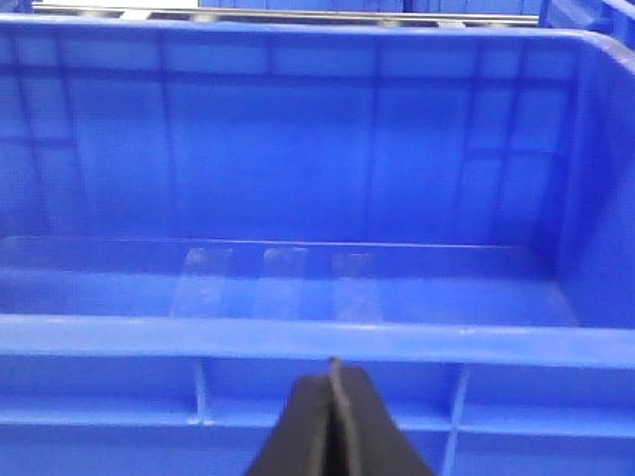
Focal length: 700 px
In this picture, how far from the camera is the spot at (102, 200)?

48.6 centimeters.

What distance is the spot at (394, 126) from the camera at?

45.5 centimeters.

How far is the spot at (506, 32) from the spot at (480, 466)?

30.2 centimeters.

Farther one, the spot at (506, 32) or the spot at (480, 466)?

The spot at (506, 32).

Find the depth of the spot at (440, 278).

46.6 centimeters.

